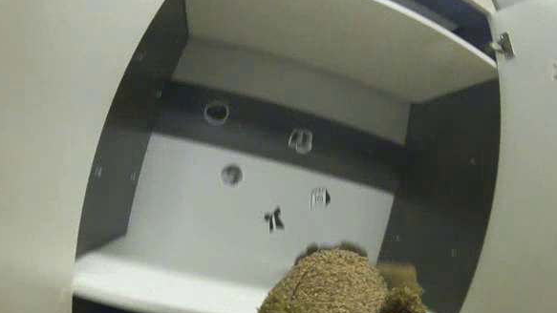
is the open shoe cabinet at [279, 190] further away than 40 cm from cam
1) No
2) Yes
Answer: 2
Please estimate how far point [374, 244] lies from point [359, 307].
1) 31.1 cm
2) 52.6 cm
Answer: 2
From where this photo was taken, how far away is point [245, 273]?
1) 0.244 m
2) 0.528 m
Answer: 2
